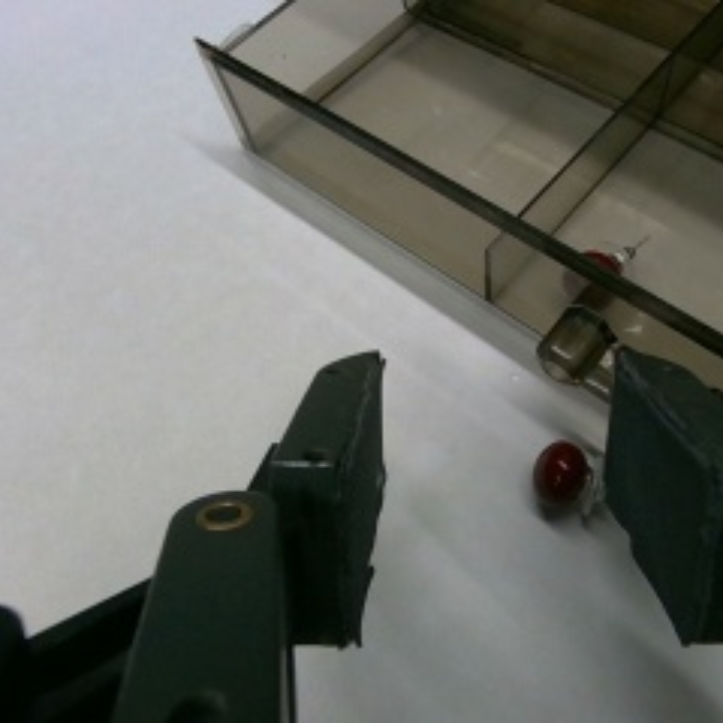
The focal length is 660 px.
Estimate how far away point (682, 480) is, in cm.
6.7
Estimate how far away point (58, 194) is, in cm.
16.1
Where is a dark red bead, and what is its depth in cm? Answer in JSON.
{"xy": [561, 474], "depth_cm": 11.1}
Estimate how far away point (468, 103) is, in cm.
16.6
